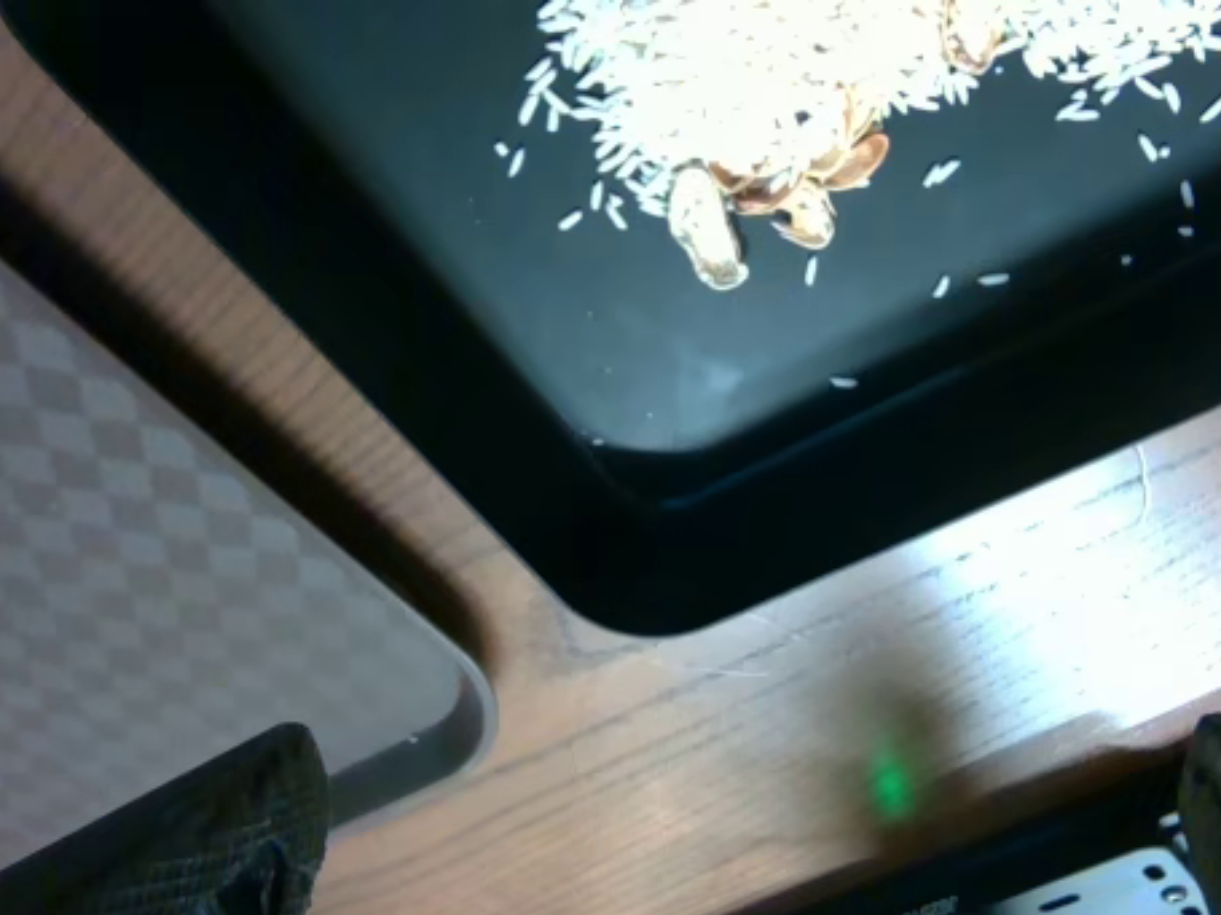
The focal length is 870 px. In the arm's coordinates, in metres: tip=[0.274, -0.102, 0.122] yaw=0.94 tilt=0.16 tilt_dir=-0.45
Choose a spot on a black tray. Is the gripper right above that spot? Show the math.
Black tray: at (532, 339)
Going straight down, the gripper lands at: (722, 317)
Error right in the image ~ -0.046 m
Error up in the image ~ -0.005 m
Image right, in the arm's axes = (cos(yaw), sin(yaw)) = (cos(0.94), sin(0.94)) = (0.590, 0.808)
Image up, in the arm's axes = (-sin(yaw), cos(yaw)) = (-0.808, 0.590)
Move = error right * image right + error up * image up = -0.046 * (0.590, 0.808) + (-0.005) * (-0.808, 0.590) = (-0.023, -0.040) m
New position = tip + move = (0.274, -0.102) + (-0.023, -0.040) = (0.251, -0.142) m
Length of the move = sqrt((-0.023)**2 + (-0.040)**2) = 0.046 m
Lined up (within 0.02 m)? 0.046 >= 0.02, so no
